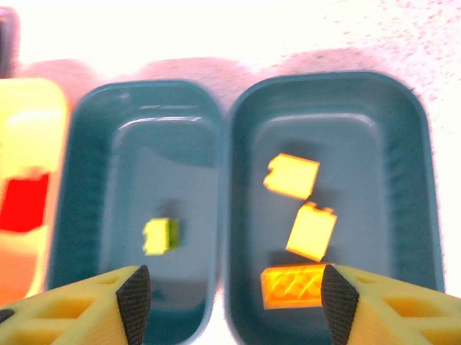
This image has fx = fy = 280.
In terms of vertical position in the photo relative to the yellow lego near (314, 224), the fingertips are further down.
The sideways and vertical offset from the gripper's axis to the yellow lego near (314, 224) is 7.2 cm right and 8.0 cm down.
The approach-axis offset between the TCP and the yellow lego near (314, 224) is 14.0 cm.
